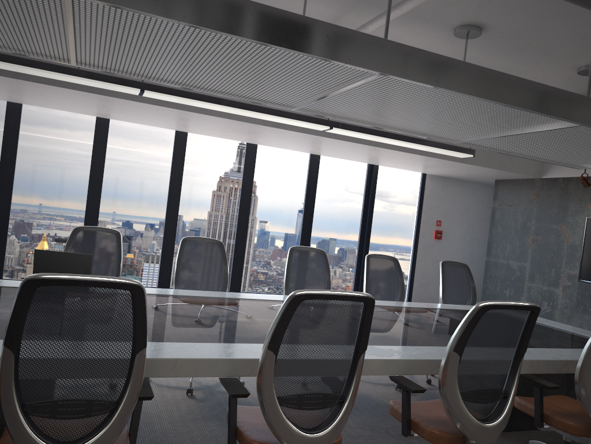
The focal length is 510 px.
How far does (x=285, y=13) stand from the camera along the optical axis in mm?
2633

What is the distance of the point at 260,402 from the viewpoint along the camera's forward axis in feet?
7.00

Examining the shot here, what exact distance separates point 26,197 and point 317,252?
4552mm

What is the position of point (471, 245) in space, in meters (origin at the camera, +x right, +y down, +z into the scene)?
(3.47, 0.46, 10.10)

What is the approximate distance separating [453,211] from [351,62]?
7.65 meters

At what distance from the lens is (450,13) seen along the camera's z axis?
4.42 meters

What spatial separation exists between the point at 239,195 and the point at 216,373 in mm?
6139

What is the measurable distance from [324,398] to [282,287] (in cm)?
654

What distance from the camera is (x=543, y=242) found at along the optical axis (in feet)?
26.4

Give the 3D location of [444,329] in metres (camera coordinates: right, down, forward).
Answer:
(1.09, 0.79, 3.77)

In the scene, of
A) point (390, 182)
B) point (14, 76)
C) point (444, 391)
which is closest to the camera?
point (444, 391)

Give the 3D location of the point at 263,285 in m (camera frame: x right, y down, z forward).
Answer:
(-0.54, 1.07, 8.60)

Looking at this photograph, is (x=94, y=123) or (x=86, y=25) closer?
(x=86, y=25)

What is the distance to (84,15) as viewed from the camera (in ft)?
8.41

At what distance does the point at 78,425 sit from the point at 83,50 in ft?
7.52

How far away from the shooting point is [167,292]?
13.0 ft

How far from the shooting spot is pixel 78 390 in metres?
1.89

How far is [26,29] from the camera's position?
290 cm

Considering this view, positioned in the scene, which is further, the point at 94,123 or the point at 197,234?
the point at 197,234

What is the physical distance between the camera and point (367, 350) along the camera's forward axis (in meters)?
2.84

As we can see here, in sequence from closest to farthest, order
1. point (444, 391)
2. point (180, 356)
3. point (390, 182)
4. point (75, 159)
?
point (180, 356)
point (444, 391)
point (75, 159)
point (390, 182)

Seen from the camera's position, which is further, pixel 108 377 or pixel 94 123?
pixel 94 123

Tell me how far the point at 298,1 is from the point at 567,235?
554 centimetres
